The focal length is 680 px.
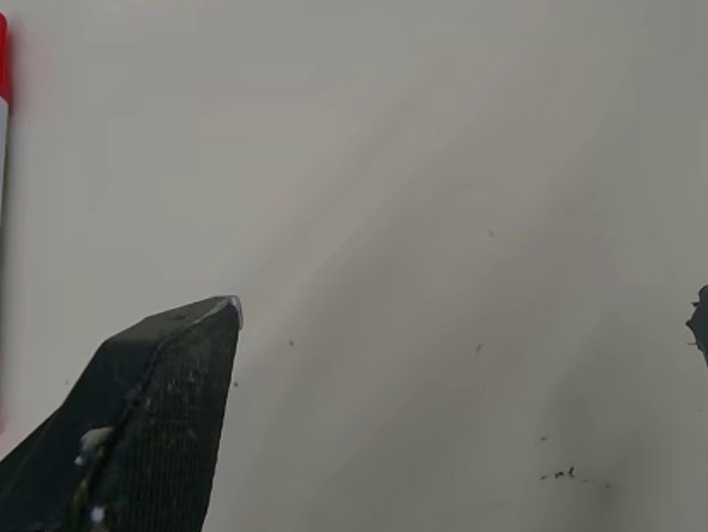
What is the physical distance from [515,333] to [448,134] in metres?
0.057

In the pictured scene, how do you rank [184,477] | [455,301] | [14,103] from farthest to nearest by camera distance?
[14,103] > [455,301] > [184,477]

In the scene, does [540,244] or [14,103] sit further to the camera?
[14,103]

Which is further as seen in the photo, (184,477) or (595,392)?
(595,392)

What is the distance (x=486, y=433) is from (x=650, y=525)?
0.038 meters

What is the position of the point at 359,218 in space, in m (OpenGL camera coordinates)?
(0.002, 0.012, -0.173)

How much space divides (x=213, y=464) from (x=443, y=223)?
9.4 centimetres

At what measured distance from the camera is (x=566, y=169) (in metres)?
0.168

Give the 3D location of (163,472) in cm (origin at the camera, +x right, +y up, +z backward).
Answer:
(-2.0, -2.2, -7.4)

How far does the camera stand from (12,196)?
0.646 ft

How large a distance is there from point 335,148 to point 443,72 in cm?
3.7

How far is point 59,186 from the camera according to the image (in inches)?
7.69

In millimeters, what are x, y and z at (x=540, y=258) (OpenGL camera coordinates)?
(45, 2, -160)

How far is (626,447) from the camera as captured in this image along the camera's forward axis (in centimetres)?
13.9

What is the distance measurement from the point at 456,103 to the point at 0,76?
0.134 m

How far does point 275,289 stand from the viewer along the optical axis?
169mm

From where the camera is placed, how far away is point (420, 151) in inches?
6.99

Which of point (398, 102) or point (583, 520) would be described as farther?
point (398, 102)

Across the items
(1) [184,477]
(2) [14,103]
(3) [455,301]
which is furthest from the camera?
(2) [14,103]

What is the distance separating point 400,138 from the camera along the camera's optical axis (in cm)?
18.0

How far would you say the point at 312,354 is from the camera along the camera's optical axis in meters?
0.160

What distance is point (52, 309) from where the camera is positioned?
18.1 centimetres

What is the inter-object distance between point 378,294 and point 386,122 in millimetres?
49
